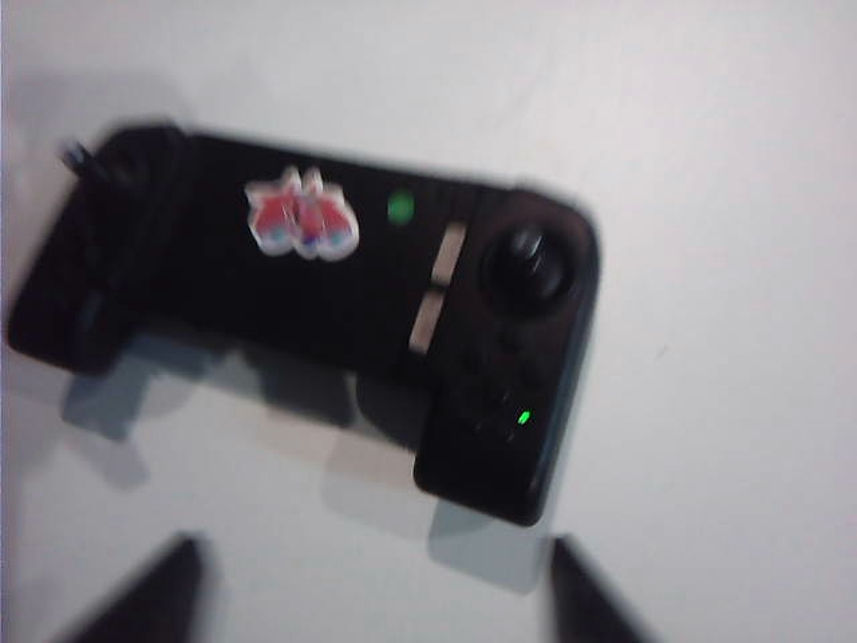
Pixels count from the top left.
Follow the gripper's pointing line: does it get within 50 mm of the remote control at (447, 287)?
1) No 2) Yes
2)
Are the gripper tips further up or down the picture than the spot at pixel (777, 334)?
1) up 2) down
2)
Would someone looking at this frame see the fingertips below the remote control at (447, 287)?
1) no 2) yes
2)
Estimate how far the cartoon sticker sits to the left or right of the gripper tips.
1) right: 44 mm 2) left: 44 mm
2)
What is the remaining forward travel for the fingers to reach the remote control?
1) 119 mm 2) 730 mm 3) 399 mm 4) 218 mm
1)
